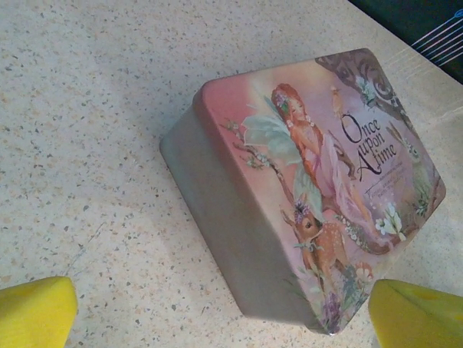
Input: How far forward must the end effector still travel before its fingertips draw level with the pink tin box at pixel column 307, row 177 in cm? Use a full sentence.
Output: In the gripper's forward direction, the gap from the tips to the pink tin box measures 12.2 centimeters.
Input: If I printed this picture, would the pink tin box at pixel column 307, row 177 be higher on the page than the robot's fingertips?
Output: Yes.
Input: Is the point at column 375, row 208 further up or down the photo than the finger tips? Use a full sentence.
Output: The point at column 375, row 208 is further up in the photo.
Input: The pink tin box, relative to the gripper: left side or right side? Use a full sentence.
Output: In this image, the pink tin box sits on the gripper's right.
